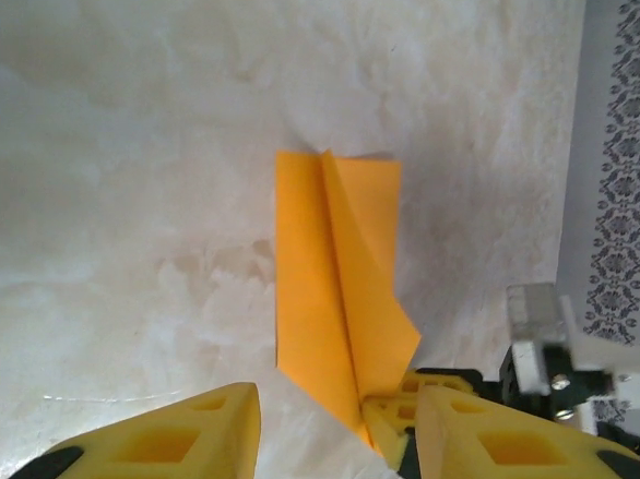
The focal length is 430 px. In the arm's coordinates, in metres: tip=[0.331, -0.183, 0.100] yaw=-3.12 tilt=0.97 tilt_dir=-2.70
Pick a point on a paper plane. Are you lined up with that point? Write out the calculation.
Paper plane: pixel (327, 267)
Where the gripper would land if lowered straight down: (135, 331)
Offset right in the picture ≈ 0.100 m
Offset up in the picture ≈ 0.011 m
Picture right, in the arm's axes = (cos(yaw), sin(yaw)) = (cos(-3.12), sin(-3.12)) = (-1.000, -0.022)
Picture up, in the arm's axes = (-sin(yaw), cos(yaw)) = (0.022, -1.000)
Move = offset right * picture right + offset up * picture up = 0.100 * (-1.000, -0.022) + 0.011 * (0.022, -1.000) = (-0.100, -0.013) m
Target = tip + move = (0.331, -0.183) + (-0.100, -0.013) = (0.231, -0.196) m
Length of the move = sqrt((-0.100)^2 + (-0.013)^2) = 0.101 m
Lined up (within 0.02 m)? 0.101 >= 0.02, so no
